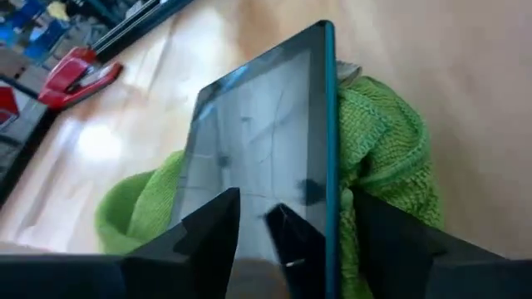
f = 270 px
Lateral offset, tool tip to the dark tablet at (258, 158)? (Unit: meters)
0.015 meters left.

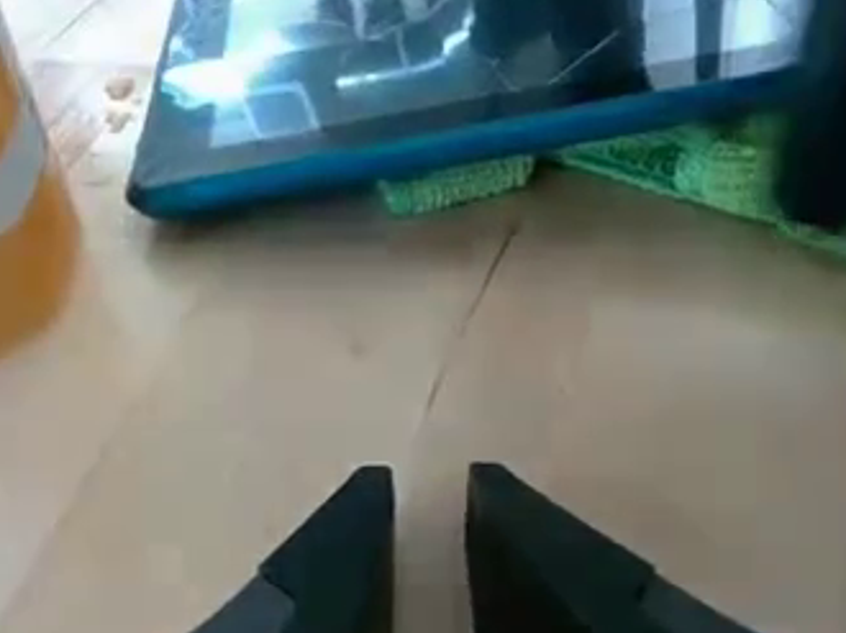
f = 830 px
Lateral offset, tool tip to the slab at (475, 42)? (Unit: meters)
0.015 meters right.

